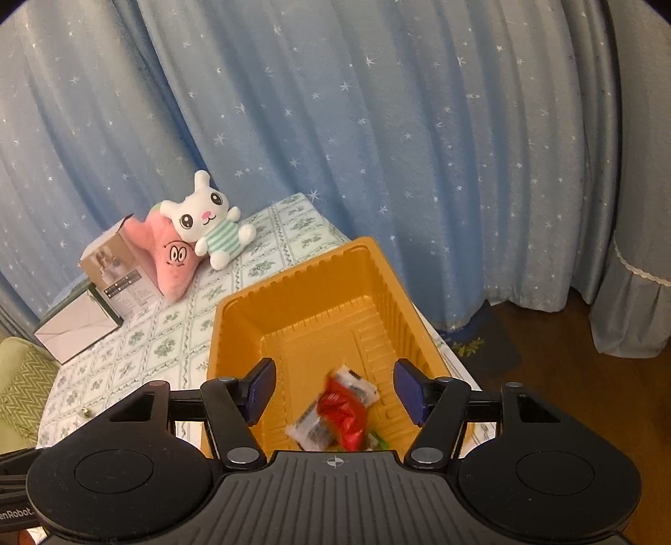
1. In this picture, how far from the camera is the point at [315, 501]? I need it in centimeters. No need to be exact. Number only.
5
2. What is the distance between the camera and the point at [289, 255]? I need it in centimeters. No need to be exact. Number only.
55
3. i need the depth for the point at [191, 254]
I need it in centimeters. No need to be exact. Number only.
62
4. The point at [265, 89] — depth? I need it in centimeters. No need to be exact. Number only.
65
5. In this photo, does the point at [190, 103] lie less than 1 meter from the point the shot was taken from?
yes
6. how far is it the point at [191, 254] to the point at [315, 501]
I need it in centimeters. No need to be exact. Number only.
66
